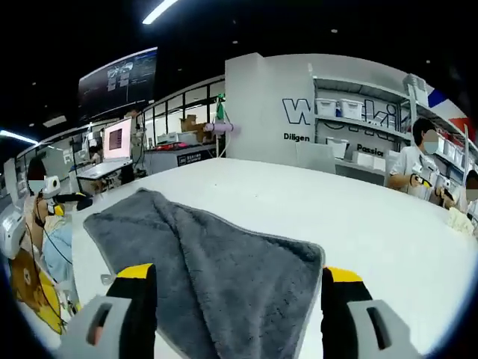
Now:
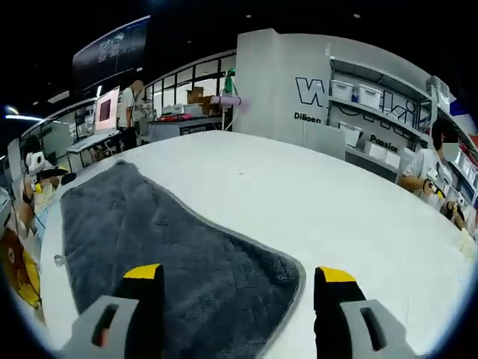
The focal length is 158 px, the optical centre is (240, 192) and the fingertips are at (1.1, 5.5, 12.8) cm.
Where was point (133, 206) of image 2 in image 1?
[178, 226]
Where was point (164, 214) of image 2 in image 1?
[212, 230]
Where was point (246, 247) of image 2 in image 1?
[281, 242]
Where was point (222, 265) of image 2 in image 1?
[266, 257]
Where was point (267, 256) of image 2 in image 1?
[297, 245]
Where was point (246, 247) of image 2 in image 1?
[281, 243]
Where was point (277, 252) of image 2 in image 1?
[304, 241]
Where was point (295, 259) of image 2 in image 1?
[316, 244]
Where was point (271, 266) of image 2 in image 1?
[301, 250]
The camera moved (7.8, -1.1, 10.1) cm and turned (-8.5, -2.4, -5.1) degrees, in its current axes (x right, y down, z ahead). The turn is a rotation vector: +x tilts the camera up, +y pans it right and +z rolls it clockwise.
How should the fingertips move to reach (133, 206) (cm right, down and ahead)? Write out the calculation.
Match in image 1: (178, 226)
Lens distortion: too large to triangulate
Depth ≈ 26.6 cm
Right of the camera ≈ -21.7 cm
Down from the camera ≈ 2.8 cm
From the fingertips = (right, down, depth) − fingertips = (-21.7, 2.8, 26.6) − (1.1, 5.5, 12.8) = (-22.8, -2.7, 13.8) cm
Would closing now pinch that exact spot? no
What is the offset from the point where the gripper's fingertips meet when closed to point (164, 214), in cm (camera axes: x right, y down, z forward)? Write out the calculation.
Match in image 1: (212, 230)
Lens distortion: too large to triangulate
Depth ≈ 25.2 cm
Right of the camera ≈ -13.2 cm
Down from the camera ≈ 3.9 cm
From the fingertips = (right, down, depth) − fingertips = (-13.2, 3.9, 25.2) − (1.1, 5.5, 12.8) = (-14.3, -1.6, 12.4) cm
Would closing now pinch that exact spot? no
